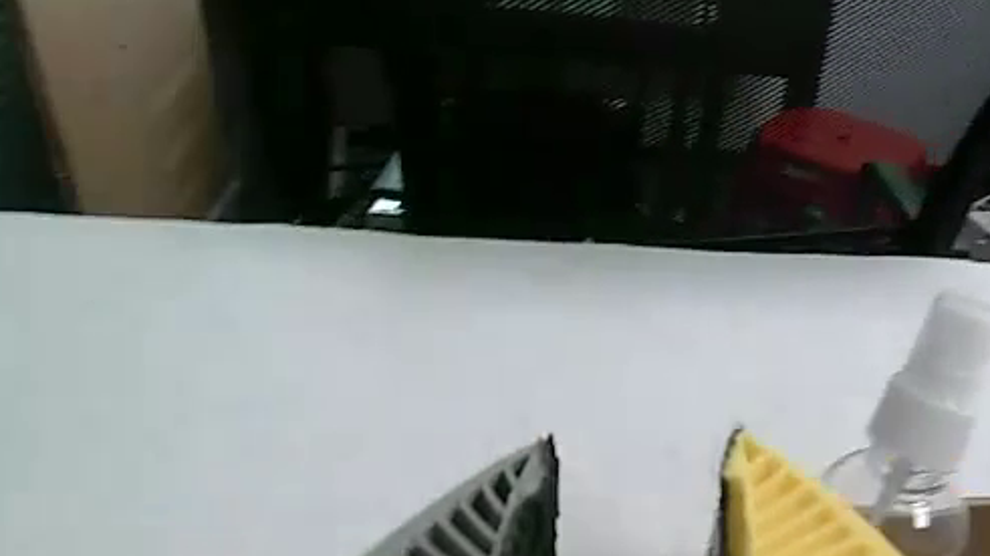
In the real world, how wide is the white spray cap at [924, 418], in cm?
1.9 cm
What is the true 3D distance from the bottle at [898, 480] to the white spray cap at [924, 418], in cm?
1.9 cm
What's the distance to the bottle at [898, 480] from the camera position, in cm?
23.0 cm
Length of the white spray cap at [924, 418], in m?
0.042 m
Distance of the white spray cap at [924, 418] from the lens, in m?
0.224 m
